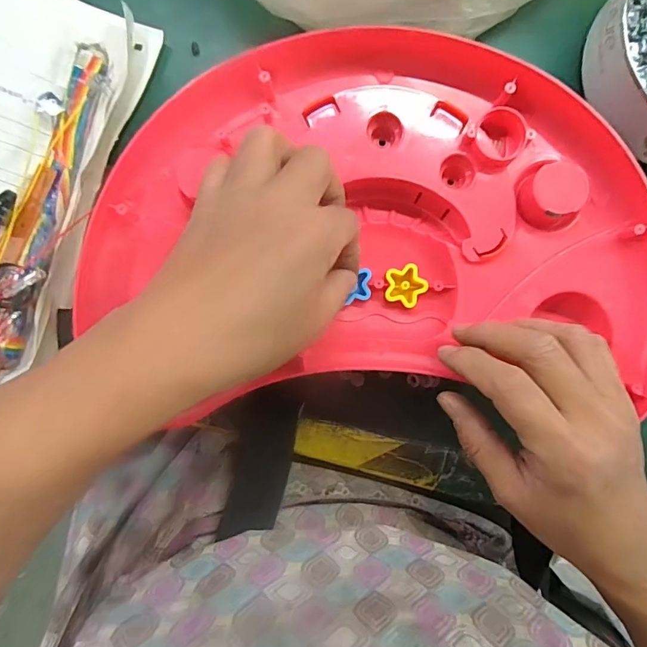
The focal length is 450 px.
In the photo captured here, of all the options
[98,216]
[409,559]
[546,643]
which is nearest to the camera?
[546,643]

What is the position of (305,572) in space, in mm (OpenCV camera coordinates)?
(-7, 112, 197)

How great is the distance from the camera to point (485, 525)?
1.033ft

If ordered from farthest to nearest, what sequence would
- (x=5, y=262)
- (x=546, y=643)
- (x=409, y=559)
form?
(x=5, y=262)
(x=409, y=559)
(x=546, y=643)

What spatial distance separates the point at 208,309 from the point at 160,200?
0.138 meters

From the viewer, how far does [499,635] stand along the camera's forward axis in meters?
0.168

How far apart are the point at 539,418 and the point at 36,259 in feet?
1.024

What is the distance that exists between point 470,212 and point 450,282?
4.4 centimetres

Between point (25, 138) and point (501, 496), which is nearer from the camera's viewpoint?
point (501, 496)

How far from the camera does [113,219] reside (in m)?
0.269

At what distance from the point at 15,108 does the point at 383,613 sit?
35.5 centimetres

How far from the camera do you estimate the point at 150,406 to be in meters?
0.181

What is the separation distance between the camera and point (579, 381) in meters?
0.203

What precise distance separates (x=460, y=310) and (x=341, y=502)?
142mm

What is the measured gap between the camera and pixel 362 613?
0.566 ft

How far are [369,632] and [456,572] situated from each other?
5.8cm

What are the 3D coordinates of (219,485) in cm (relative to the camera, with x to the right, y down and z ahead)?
(-6.7, 10.7, 29.5)

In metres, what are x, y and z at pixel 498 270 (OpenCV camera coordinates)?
(0.109, -0.033, 0.272)

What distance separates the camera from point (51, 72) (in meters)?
0.300

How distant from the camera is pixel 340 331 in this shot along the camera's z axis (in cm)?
28.2

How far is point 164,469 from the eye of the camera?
0.338 meters

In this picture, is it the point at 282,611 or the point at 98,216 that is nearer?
the point at 282,611

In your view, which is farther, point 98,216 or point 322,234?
point 98,216
